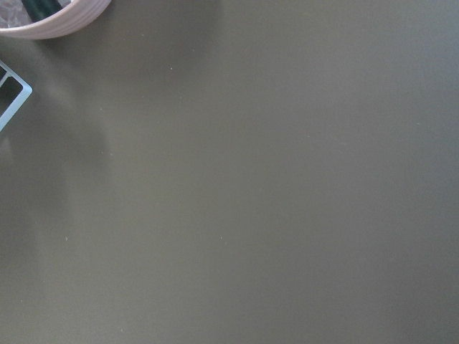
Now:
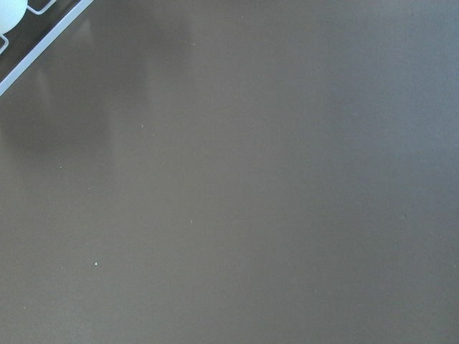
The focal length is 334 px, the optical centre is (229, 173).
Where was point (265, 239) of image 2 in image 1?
out of view
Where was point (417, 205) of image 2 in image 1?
[361, 311]
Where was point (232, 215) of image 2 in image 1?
[161, 330]
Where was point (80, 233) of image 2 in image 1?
out of view
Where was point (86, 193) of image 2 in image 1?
[22, 313]
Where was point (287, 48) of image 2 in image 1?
[203, 153]
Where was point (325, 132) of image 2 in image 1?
[251, 239]
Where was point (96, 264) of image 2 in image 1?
out of view
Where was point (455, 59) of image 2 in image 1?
[397, 144]
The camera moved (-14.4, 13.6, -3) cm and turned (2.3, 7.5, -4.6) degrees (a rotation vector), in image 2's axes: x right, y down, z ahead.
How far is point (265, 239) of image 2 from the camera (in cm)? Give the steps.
Match in image 1: out of view, so can't triangulate
Depth by eye ≈ 39.1 cm
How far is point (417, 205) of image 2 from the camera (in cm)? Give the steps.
Match in image 1: (361, 311)
Lens distortion: small
With the camera's turn undone = (361, 311) rotated by (-2.3, -7.5, 4.6) degrees = (303, 329)
Parallax in y = 329 - 205 = 124 px
Pixels from centre = 329 - 173 = 156 px
Depth = (focal length × move down - pixels from centre × move ahead) / parallax = (334 × 13.6 - 156 × (-3)) / 124 = (4542.4 - (-468)) / 124 = 5010.4 / 124 = 40.4 cm
